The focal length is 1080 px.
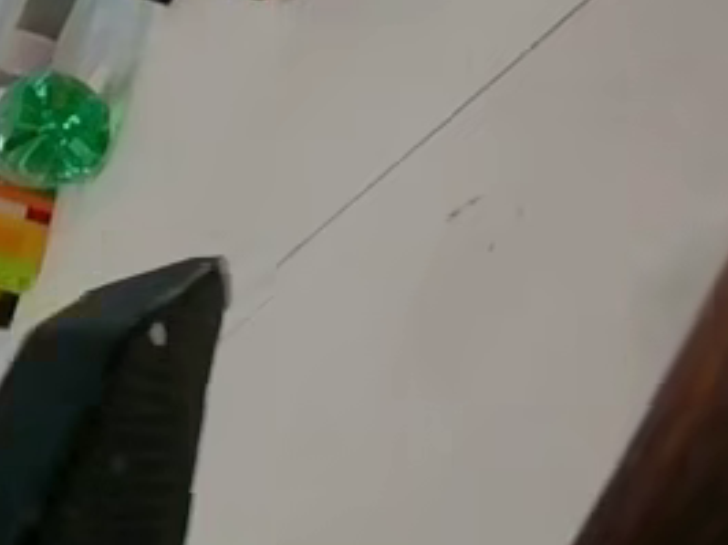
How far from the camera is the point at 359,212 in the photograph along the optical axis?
270 mm

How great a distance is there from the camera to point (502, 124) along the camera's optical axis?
0.21 metres

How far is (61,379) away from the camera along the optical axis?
73 mm

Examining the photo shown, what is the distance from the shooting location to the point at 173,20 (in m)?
0.53

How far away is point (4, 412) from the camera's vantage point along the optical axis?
71 mm

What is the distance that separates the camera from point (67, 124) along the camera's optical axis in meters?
0.56

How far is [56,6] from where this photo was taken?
0.68 meters

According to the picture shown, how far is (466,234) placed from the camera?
0.21 m

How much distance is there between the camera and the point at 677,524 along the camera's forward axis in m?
0.07

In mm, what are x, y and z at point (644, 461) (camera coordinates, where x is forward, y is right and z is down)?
(73, 19, 13)
